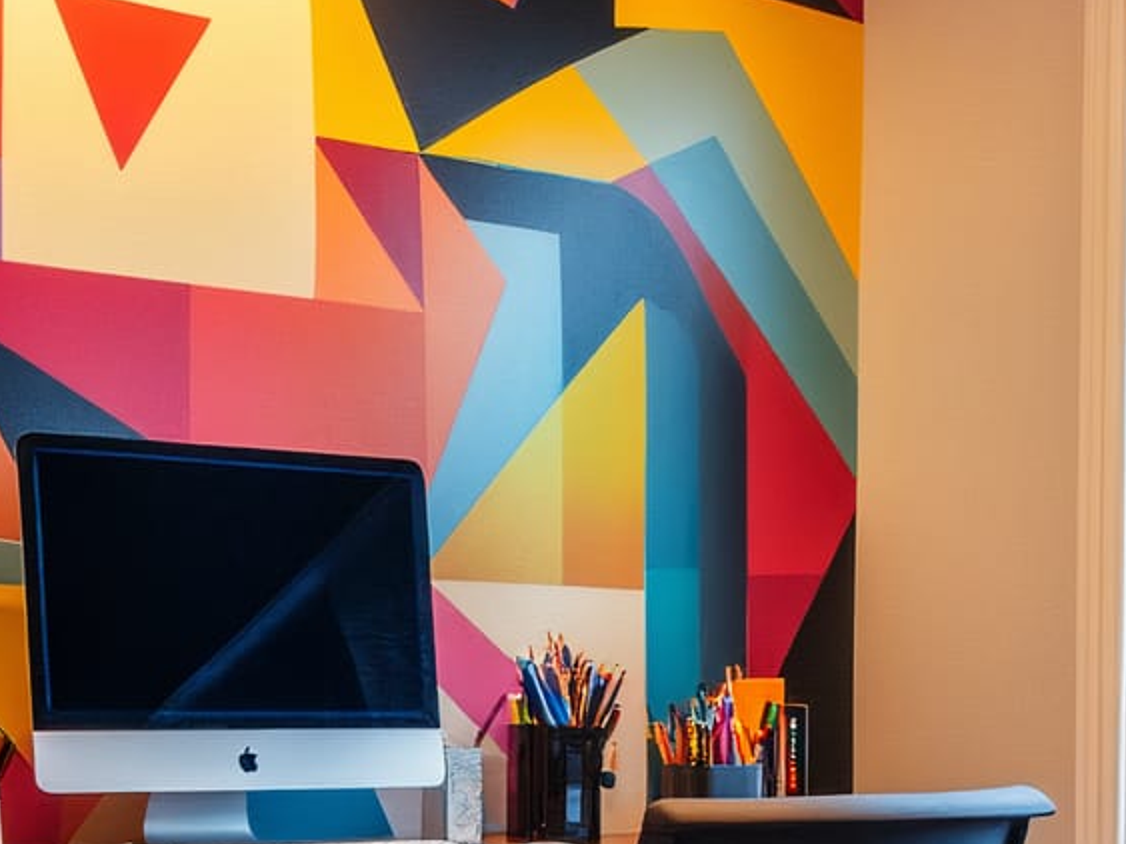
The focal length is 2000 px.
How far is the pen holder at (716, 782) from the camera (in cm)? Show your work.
Edge pixels: (656, 782), (763, 782)
Real size ≈ 14.1 cm
Size in the image = 763 − 656 = 107 px
Distance from the camera = focal length × real size ÷ size in the image = 2000 × 14.1 ÷ 107 = 263.6 cm
